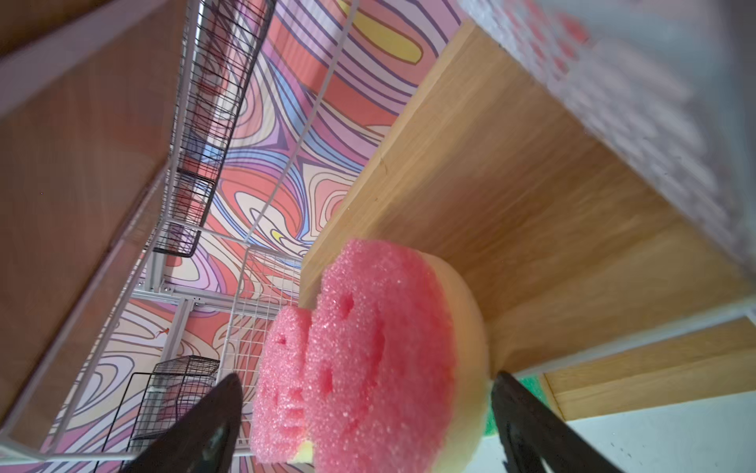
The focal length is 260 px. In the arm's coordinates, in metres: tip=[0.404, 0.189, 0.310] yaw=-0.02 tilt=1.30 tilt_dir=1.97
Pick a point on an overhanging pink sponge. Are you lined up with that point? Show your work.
Overhanging pink sponge: pixel (380, 352)
Going straight down, the gripper lands at: (381, 388)
Offset right in the picture ≈ 0.000 m
Offset up in the picture ≈ 0.012 m
Picture right, in the arm's axes = (cos(yaw), sin(yaw)) = (cos(-0.02), sin(-0.02)) = (1.000, -0.020)
Picture up, in the arm's axes = (-sin(yaw), cos(yaw)) = (0.020, 1.000)
Move = offset right × picture right + offset up × picture up = 0.000 × (1.000, -0.020) + 0.012 × (0.020, 1.000) = (0.000, 0.012) m
Target = tip + move = (0.404, 0.189) + (0.000, 0.012) = (0.404, 0.201) m
Length of the move = √(0.000² + 0.012²) = 0.012 m
Lined up (within 0.02 m)? 0.012 < 0.02, so yes
